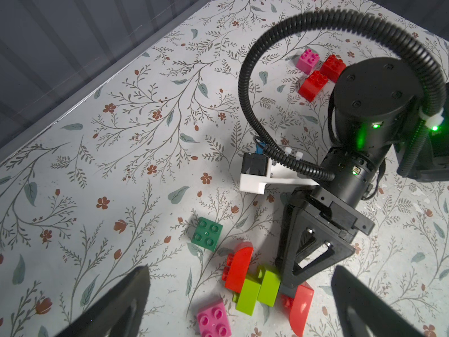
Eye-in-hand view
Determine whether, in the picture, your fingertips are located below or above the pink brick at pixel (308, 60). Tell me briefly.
The fingertips appear below the pink brick at pixel (308, 60) in the picture.
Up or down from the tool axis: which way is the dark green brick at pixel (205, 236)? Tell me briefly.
The gripper should go down.
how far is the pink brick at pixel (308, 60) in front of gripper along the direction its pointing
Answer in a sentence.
The remaining forward travel before the fingers are even with the pink brick at pixel (308, 60) is 347 mm.
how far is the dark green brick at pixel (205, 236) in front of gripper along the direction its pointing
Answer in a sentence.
The remaining forward travel before the fingers are even with the dark green brick at pixel (205, 236) is 113 mm.
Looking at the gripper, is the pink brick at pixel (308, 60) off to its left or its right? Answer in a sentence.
Horizontally, the pink brick at pixel (308, 60) is offset from the gripper to the right.
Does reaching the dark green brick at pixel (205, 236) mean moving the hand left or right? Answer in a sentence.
Horizontally, the dark green brick at pixel (205, 236) is offset from the gripper to the left.
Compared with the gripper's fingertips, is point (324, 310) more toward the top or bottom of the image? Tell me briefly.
Point (324, 310) is closer to the bottom edge than the gripper's fingertips.
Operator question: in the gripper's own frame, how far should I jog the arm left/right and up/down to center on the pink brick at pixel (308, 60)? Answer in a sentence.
The gripper should go 137 mm to the right and 97 mm up.
